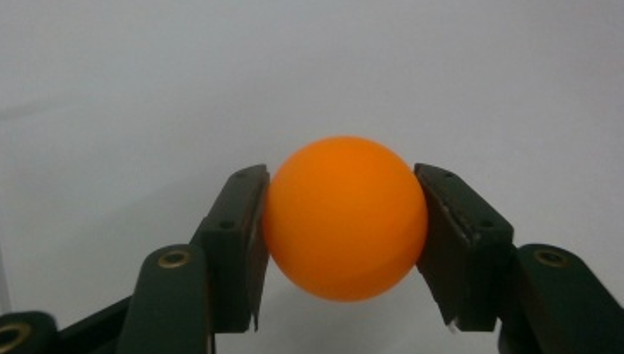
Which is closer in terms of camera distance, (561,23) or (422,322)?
(422,322)

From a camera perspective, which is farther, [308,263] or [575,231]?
[575,231]

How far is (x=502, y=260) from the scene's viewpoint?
67mm

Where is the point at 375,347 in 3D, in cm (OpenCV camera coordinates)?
(2.4, 6.6, 14.5)

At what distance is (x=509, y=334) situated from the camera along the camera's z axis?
0.221 feet

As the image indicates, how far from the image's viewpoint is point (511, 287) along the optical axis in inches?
2.62

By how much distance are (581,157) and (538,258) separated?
182 mm

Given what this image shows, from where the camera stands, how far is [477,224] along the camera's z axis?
0.066m

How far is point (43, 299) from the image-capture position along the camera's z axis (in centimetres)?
13.9

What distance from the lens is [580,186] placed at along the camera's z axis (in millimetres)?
197

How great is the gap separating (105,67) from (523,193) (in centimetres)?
23.1

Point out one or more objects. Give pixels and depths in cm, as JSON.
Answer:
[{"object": "orange ball", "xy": [344, 219], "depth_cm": 6.9}]

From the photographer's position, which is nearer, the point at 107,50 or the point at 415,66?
the point at 107,50

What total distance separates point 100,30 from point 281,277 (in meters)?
0.180

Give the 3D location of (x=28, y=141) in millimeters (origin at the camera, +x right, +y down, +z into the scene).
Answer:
(-134, -17, 172)

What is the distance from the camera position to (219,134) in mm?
187

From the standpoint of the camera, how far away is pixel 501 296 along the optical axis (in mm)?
70
